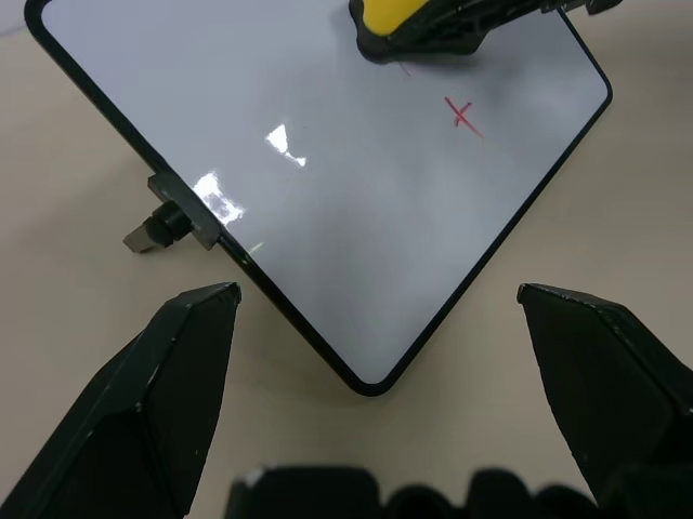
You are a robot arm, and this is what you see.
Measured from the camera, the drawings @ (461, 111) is 19.0 cm away.
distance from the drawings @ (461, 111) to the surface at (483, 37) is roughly 3.3 cm
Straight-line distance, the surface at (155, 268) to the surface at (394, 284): 10.9 cm.
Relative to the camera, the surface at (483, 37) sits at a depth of 18.6 cm.
